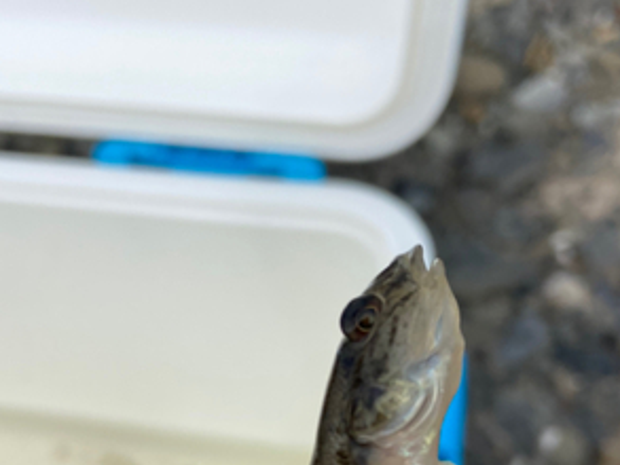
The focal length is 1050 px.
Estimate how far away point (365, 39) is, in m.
0.235
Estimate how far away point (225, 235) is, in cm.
25.6
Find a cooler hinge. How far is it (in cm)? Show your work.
Pixel: (210, 161)
Opposite edges: (94, 151), (324, 170)
Span in pixels = sqrt((324 - 94)**2 + (170 - 151)**2) = 231 px
Real span ~ 5.7 cm
Depth = focal length * real span / span in pixels = 1050 * 5.7 / 231 = 25.9 cm
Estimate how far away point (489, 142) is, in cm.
34.1
